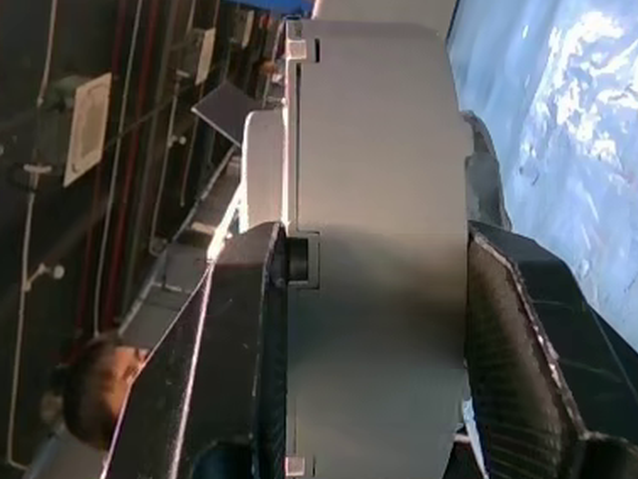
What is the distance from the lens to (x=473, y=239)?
91mm

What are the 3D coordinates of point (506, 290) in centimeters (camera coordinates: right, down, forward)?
(2.1, 0.6, 7.8)

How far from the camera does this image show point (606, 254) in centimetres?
27.2

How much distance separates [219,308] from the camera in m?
0.073

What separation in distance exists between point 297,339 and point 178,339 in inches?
0.95

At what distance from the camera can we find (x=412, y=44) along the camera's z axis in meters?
0.102

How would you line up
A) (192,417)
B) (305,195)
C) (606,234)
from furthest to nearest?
(606,234), (305,195), (192,417)

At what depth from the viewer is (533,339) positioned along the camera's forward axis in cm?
7.0

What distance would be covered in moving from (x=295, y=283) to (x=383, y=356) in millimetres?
16

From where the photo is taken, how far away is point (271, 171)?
109mm

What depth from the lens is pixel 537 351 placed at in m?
0.069

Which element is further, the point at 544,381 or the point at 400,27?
the point at 400,27

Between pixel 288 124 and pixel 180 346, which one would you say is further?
pixel 288 124

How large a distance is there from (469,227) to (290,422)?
39 millimetres

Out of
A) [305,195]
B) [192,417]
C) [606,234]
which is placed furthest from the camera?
[606,234]

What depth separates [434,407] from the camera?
100 millimetres

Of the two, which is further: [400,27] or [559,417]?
[400,27]

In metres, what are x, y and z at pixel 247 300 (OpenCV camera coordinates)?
(-0.008, 0.007, 0.074)

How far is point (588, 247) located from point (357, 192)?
22.3cm

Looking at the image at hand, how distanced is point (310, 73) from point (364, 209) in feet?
0.076

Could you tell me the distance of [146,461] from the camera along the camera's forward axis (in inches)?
2.46

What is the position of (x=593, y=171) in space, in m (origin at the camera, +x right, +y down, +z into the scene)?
(0.119, -0.030, 0.294)

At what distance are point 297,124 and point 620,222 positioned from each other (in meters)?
0.209
